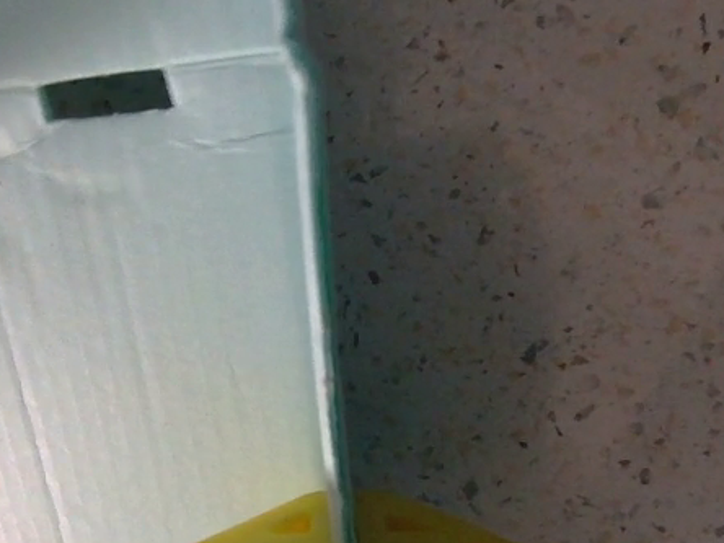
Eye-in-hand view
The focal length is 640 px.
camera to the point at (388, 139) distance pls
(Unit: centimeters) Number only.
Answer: 12.6
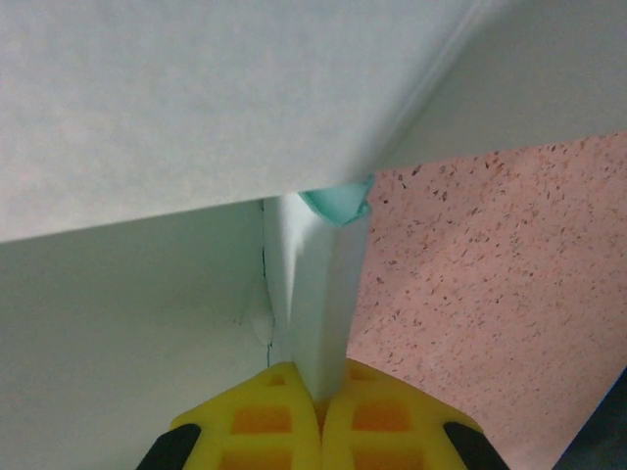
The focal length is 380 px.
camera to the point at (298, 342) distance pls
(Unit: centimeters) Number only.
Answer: 7.4
